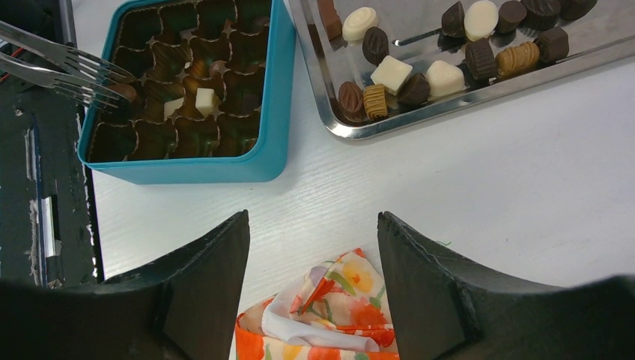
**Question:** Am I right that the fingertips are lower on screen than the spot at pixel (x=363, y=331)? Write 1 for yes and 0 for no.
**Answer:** 0.

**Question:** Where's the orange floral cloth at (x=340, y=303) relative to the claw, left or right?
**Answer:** Right.

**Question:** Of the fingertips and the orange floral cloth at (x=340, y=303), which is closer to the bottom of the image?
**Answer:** The orange floral cloth at (x=340, y=303).

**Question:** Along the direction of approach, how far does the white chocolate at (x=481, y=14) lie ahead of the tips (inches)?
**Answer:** 8.3 inches.

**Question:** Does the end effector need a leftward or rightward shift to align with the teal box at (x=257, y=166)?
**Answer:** Left.

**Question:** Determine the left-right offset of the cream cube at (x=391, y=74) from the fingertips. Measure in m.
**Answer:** Right: 0.068 meters.

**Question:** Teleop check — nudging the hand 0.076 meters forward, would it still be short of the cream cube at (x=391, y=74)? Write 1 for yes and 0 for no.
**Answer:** 1

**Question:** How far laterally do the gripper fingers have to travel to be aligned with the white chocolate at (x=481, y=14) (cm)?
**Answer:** Right: 14.8 centimeters.

